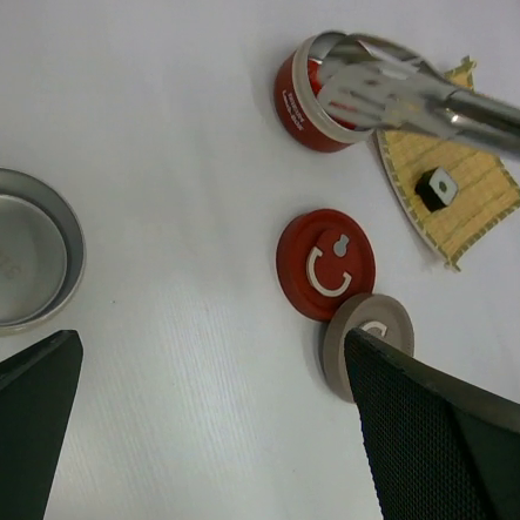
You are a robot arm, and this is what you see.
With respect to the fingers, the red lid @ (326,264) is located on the right.
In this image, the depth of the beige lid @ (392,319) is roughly 482 millimeters.
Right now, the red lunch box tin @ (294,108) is 371 millimeters from the gripper tips.
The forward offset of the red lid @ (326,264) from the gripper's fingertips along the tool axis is 234 millimeters.
